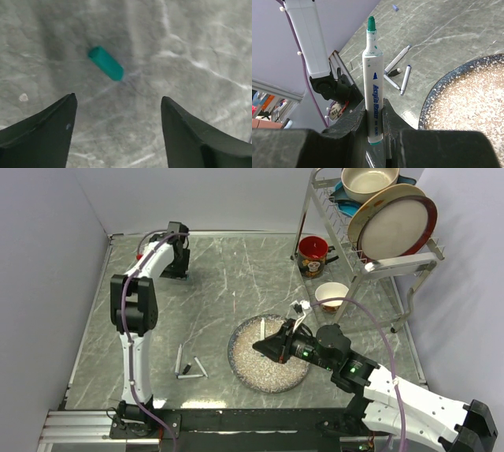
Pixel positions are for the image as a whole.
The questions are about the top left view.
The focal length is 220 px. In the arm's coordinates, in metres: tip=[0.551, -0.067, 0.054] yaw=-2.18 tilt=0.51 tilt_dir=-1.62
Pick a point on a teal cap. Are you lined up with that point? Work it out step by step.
Teal cap: pixel (106, 63)
Where the gripper would land: (100, 71)
Error right in the image: about 0.003 m
Error up in the image: about 0.011 m
Image right, in the arm's axes = (cos(yaw), sin(yaw)) = (cos(-2.18), sin(-2.18)) = (-0.572, -0.820)
Image up, in the arm's axes = (-sin(yaw), cos(yaw)) = (0.820, -0.572)
Move = error right * image right + error up * image up = 0.003 * (-0.572, -0.820) + 0.011 * (0.820, -0.572) = (0.007, -0.009) m
New position = tip + move = (0.551, -0.067) + (0.007, -0.009) = (0.558, -0.076) m
Length of the move = sqrt(0.007^2 + (-0.009)^2) = 0.011 m
Lined up (within 0.02 m)? 0.011 < 0.02, so yes
